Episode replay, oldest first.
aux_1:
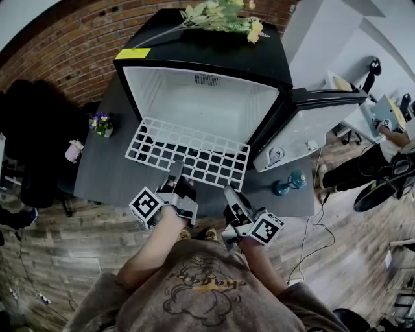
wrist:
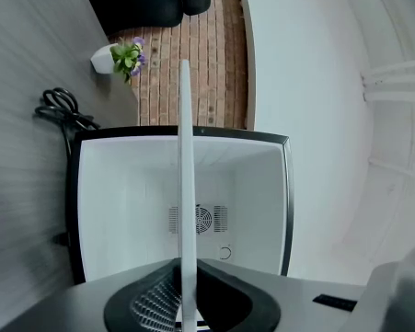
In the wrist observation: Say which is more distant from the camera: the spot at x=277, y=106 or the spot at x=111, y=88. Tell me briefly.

The spot at x=277, y=106.

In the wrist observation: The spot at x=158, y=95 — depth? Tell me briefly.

About 76.2 cm from the camera.

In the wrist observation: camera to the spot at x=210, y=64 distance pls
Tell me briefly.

79.6 cm or so.

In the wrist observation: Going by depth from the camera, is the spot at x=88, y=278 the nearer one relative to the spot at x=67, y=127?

yes

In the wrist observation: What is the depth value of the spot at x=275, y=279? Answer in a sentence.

The camera is 6.2 cm from the spot at x=275, y=279.

